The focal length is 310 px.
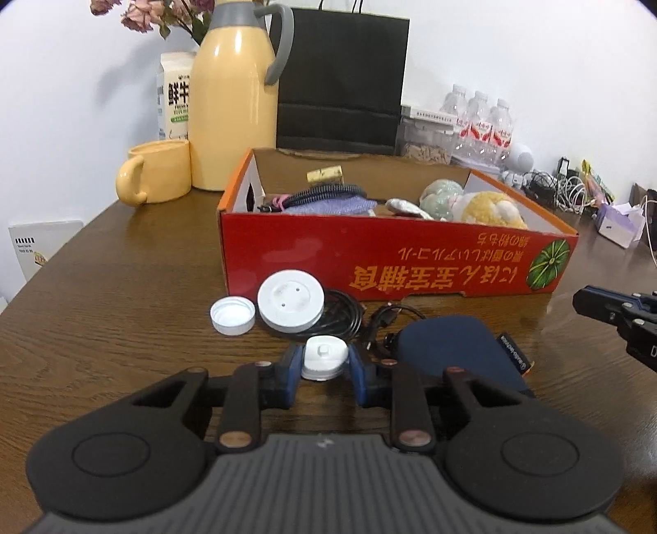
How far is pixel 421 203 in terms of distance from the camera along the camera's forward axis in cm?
40.5

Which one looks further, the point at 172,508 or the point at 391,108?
the point at 391,108

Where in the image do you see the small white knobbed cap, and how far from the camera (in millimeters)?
(325,356), 140 millimeters

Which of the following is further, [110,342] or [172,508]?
[110,342]

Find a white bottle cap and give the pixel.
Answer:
(232, 315)

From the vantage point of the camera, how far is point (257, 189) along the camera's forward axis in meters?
0.35

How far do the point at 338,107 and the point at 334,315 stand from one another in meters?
0.46

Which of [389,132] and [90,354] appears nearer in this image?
[90,354]

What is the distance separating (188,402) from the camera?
0.236 feet

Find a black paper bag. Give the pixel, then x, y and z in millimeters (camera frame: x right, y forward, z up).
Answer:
(341, 82), at (28, 481, 349)

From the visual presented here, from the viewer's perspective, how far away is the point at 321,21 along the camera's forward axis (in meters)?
0.42

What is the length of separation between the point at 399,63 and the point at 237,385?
579 millimetres

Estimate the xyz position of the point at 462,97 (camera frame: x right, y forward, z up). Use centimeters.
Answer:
(31.3, 56.8, 40.4)

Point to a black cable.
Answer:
(345, 316)

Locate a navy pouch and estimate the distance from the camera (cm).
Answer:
(452, 349), 15.4 cm

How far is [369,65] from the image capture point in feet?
1.51

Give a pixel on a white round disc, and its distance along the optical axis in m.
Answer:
(290,303), 0.183 m

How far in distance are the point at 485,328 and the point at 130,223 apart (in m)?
0.39

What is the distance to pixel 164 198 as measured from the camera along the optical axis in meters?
0.38

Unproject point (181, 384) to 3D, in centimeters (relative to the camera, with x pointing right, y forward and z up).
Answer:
(-4.5, 8.4, -3.4)

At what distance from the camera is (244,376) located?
0.290 ft

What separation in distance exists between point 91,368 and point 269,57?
1.397ft

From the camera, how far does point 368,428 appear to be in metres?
0.14
